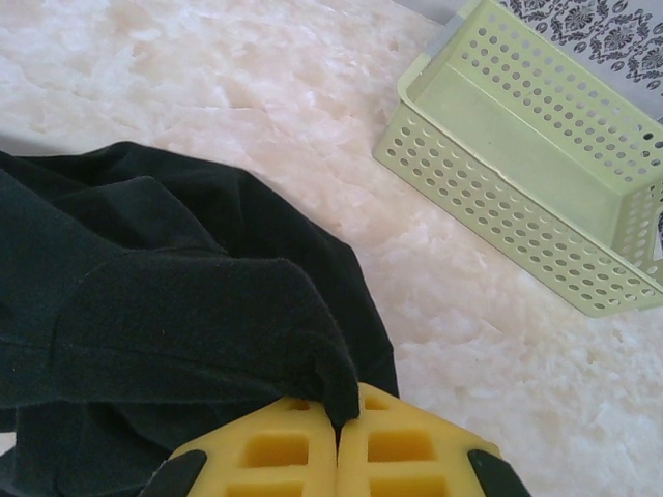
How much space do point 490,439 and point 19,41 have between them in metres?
0.488

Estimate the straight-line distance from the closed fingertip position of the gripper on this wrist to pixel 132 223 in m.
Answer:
0.192

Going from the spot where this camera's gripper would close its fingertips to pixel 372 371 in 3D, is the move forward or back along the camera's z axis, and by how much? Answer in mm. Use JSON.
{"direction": "forward", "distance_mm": 199}

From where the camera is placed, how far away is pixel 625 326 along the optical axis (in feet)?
1.313

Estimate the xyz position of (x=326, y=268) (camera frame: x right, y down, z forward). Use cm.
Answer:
(-0.4, 1.2, 30.2)

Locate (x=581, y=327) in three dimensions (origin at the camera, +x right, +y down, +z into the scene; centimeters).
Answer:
(23.7, 7.1, 38.2)

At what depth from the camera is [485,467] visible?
0.194ft

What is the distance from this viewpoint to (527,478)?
30.6cm

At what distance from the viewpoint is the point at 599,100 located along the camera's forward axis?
0.428 m

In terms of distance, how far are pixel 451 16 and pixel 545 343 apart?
413 millimetres

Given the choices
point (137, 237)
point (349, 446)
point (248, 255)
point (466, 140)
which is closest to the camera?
point (349, 446)

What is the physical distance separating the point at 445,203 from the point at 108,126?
0.294m

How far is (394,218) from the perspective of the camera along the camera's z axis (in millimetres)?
368

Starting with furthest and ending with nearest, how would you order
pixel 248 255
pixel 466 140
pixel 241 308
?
1. pixel 466 140
2. pixel 248 255
3. pixel 241 308

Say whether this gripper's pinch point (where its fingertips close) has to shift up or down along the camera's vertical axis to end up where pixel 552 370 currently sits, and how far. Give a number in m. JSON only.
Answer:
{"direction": "down", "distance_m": 0.067}

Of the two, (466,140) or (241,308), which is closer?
(241,308)

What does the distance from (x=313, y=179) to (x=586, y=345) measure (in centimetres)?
29.5

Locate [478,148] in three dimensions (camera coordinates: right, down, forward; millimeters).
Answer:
(157, -112, 436)

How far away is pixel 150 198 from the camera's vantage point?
9.53 inches

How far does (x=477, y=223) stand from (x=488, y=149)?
11.2 centimetres

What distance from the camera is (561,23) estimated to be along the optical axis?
0.498m

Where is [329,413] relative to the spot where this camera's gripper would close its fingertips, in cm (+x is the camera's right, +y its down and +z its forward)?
(-0.1, -0.6, -1.8)

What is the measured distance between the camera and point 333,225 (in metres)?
0.346

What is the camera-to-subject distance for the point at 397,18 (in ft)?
1.616

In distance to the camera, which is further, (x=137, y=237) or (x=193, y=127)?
(x=193, y=127)

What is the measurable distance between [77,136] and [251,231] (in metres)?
0.155

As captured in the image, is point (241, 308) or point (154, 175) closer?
point (241, 308)
